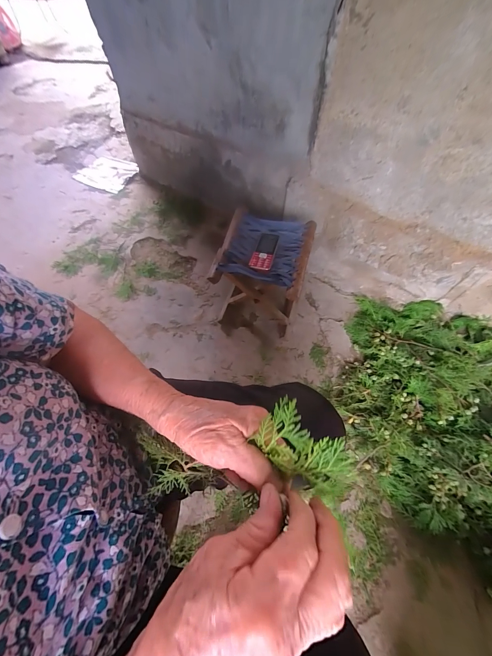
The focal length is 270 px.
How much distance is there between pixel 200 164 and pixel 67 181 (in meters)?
0.683

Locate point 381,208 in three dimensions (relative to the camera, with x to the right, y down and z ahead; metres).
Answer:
(0.388, -0.342, 0.774)

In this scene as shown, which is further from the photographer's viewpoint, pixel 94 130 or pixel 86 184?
pixel 94 130

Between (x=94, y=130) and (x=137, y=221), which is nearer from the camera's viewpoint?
(x=137, y=221)

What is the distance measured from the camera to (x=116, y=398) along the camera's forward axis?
0.262 metres

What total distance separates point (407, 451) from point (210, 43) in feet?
3.793

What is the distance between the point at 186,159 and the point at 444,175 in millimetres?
885

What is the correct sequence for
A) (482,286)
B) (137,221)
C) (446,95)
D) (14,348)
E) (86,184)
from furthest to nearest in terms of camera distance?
(86,184) → (137,221) → (482,286) → (446,95) → (14,348)

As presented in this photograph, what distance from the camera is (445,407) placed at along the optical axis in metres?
0.684

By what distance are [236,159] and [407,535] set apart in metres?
1.177

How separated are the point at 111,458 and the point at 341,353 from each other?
27.76 inches

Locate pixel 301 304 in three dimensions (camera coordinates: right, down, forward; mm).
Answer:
(188, -78, 920)

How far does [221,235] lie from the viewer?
106.5 cm

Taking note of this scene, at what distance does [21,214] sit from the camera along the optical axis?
1.166 metres

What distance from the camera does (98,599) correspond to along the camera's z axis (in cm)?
20.9

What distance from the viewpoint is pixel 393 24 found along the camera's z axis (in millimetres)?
535

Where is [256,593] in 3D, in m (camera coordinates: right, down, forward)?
(0.006, 0.137, 0.141)

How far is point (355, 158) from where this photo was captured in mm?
725

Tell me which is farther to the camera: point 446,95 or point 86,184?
point 86,184

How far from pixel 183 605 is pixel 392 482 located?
2.149 feet

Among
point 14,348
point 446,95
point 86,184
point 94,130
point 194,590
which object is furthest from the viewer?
point 94,130

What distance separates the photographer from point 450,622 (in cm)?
52.4

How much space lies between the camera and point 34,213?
3.839ft
